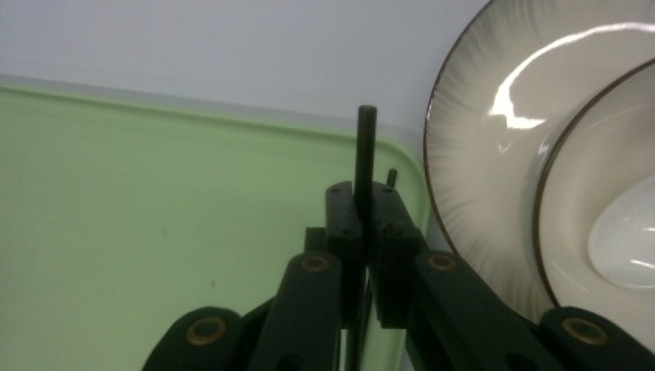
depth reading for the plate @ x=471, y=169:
17 centimetres
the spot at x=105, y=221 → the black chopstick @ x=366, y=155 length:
23 centimetres
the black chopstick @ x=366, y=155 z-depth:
9 centimetres
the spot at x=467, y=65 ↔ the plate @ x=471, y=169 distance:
5 centimetres
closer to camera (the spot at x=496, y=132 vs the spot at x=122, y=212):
The spot at x=496, y=132
